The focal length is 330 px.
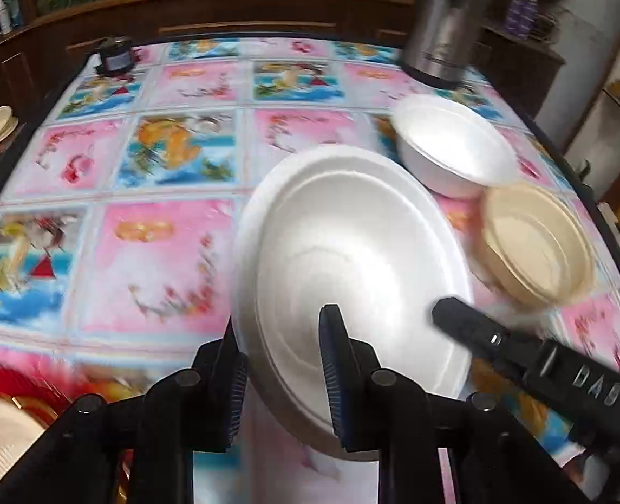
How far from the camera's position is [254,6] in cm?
95.7

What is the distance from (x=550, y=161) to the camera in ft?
1.386

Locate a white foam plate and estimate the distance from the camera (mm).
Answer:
(356, 252), 176 mm

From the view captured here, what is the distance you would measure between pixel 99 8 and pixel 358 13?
99.4 cm

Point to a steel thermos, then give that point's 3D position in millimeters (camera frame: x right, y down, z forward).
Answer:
(450, 3), at (220, -360, 362)

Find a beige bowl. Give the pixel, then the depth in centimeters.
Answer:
(537,247), 31.1 centimeters

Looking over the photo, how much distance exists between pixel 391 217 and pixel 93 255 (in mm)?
241

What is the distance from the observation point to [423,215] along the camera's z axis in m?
0.169

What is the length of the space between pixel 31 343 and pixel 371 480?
0.271 meters

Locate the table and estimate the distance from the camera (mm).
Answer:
(150, 247), 257 mm

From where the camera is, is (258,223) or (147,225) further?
(147,225)

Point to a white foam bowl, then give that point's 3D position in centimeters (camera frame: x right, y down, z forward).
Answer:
(456, 147), at (17.9, -12.3, 36.2)

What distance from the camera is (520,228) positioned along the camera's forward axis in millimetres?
322

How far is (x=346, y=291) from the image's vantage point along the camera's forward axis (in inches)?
6.74

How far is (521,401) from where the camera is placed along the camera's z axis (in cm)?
21.4

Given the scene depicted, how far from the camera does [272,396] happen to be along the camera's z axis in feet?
0.335

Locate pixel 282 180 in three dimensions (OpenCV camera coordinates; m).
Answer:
(-0.011, -0.028, 0.129)

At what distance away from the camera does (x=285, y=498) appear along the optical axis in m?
0.168

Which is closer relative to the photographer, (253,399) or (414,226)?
(414,226)

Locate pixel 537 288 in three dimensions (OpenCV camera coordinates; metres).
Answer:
(0.188, 0.033, 0.227)

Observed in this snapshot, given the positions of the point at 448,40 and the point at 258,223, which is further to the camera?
the point at 448,40

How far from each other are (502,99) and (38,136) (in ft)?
2.576
